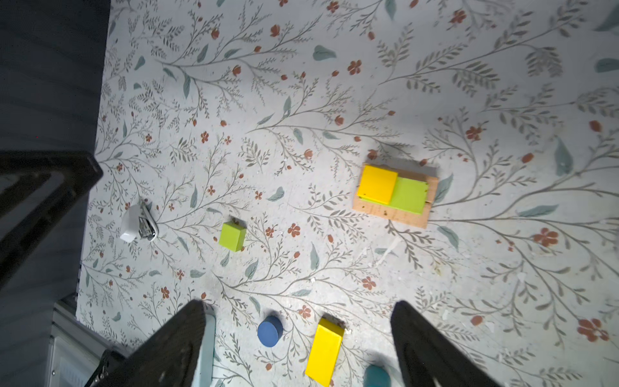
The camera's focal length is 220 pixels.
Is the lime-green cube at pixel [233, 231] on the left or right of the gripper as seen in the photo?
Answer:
Should be left.
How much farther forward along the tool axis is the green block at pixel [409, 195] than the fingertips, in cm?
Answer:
Still 12.1 cm.
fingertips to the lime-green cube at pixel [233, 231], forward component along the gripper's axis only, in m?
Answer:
0.181 m.
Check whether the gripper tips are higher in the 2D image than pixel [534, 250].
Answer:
No.
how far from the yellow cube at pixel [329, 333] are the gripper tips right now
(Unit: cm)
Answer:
Something like 18.9 cm.
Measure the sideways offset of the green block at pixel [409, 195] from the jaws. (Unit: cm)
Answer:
Approximately 10.9 cm to the right.
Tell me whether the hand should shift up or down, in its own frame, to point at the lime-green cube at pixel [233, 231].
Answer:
Shift down.
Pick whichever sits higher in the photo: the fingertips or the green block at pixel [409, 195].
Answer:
The green block at pixel [409, 195] is higher in the photo.
